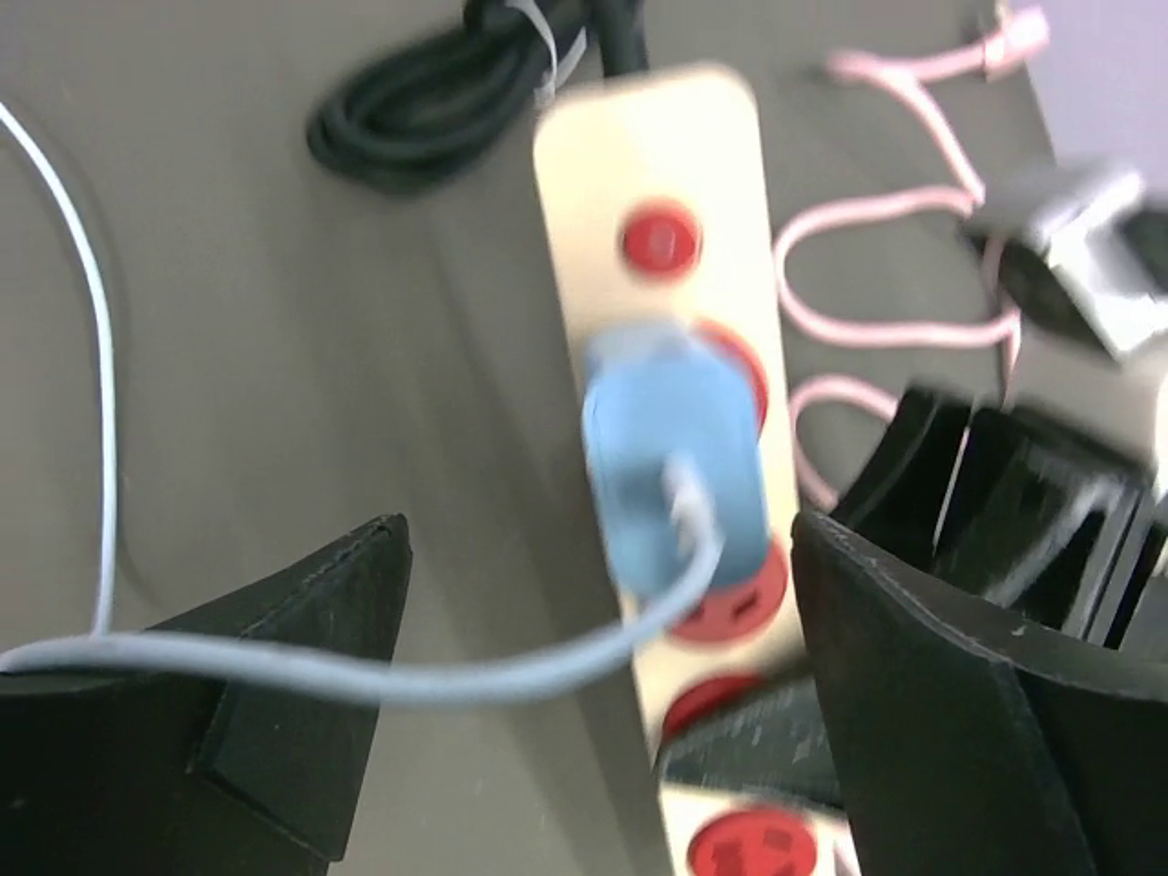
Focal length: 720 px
1. i wonder if the red power button located at (663, 232) is wider than 0.03 m
A: Yes
B: No
B
2. Which of the two, the red power button located at (663, 232) or the blue plug located at (667, 396), is further from the camera?
A: the red power button
B: the blue plug
A
